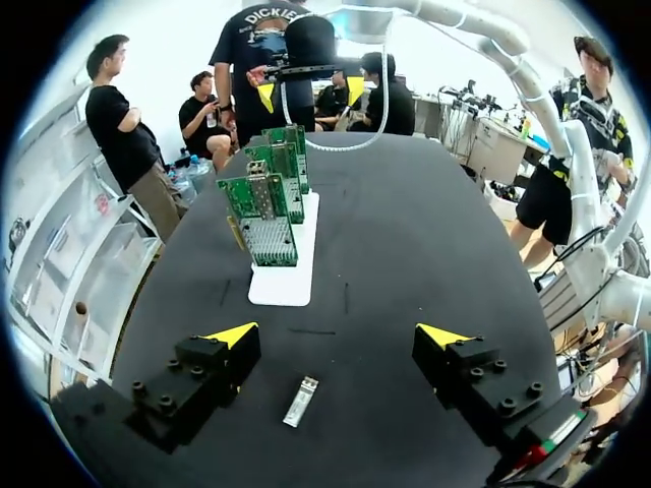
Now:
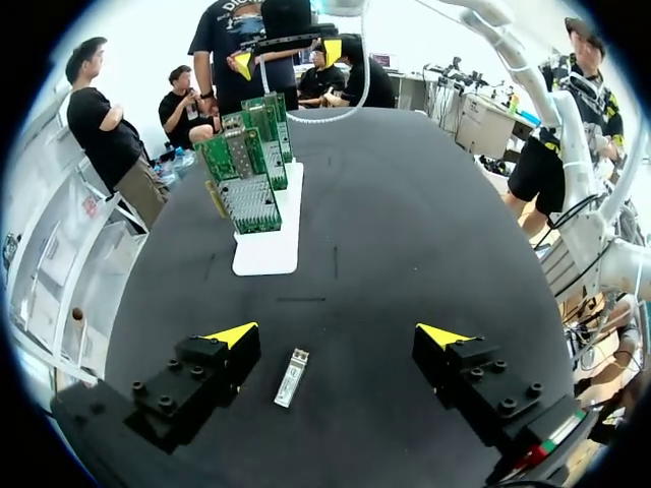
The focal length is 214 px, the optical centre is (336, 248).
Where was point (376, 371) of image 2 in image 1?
[377, 400]
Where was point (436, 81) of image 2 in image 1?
[451, 104]
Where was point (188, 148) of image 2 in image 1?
[204, 157]
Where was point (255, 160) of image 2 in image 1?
[277, 203]
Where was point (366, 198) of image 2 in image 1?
[378, 235]
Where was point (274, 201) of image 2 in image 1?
[292, 241]
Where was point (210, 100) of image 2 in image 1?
[228, 113]
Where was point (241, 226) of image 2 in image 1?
[259, 258]
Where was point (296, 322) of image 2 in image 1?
[307, 352]
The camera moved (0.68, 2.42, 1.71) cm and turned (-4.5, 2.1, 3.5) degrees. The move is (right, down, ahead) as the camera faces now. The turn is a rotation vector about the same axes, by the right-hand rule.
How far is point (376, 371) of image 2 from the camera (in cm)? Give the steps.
Same point in image 1: (377, 400)
Lens distortion: too large to triangulate
Estimated depth ≈ 17.0 cm
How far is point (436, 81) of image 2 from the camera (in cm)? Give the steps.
Same point in image 1: (451, 104)
Lens distortion: too large to triangulate
Estimated depth ≈ 168.3 cm
